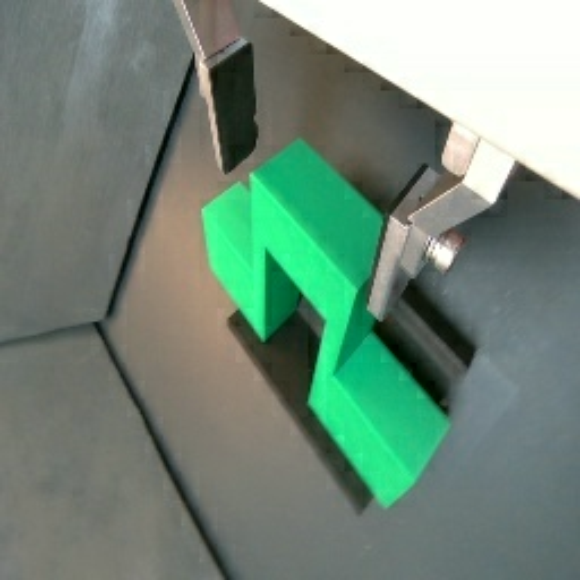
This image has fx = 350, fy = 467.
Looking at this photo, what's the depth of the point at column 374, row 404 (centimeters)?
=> 16.8
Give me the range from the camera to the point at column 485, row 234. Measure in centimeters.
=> 18.8
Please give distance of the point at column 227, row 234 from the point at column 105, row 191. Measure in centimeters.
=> 18.0
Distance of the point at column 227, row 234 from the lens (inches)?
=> 8.2
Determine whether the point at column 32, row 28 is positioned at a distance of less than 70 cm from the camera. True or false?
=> True
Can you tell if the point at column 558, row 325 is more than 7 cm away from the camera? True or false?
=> True
